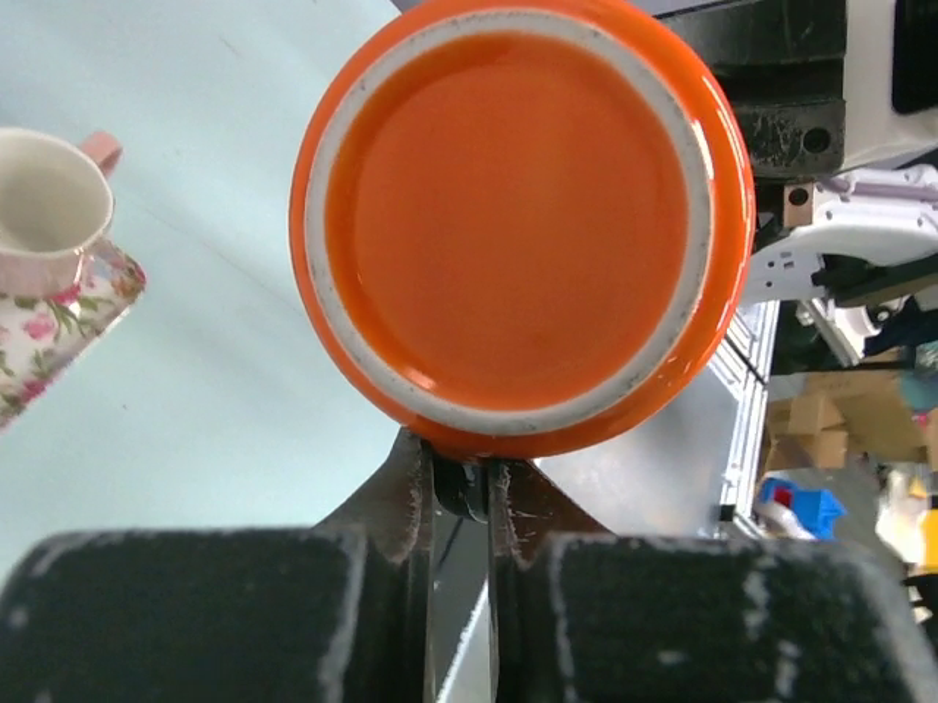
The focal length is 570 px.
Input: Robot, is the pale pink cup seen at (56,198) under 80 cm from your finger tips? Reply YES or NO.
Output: YES.
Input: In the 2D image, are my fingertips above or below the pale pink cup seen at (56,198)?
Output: Below.
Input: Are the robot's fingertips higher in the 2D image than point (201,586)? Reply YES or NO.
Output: YES.
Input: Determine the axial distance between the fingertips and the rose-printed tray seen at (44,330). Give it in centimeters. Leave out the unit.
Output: 20.0
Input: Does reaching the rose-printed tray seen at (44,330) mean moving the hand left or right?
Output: left
